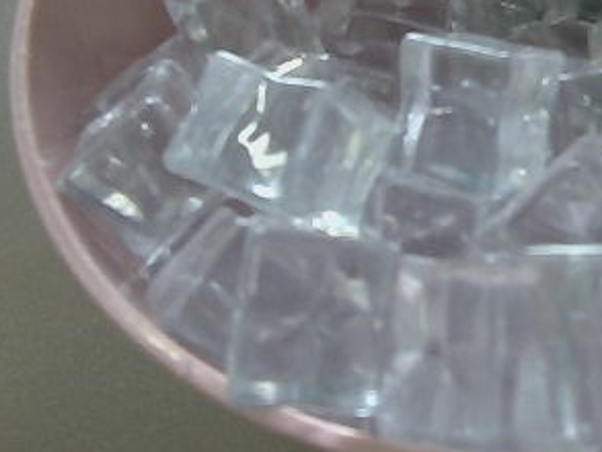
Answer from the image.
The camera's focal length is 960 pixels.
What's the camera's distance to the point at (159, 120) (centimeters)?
17.3
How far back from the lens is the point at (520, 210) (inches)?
5.7
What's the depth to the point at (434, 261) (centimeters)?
13.5
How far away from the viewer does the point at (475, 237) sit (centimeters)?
14.6
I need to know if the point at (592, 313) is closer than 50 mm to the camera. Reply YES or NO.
NO
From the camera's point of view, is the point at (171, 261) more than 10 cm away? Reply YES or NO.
YES
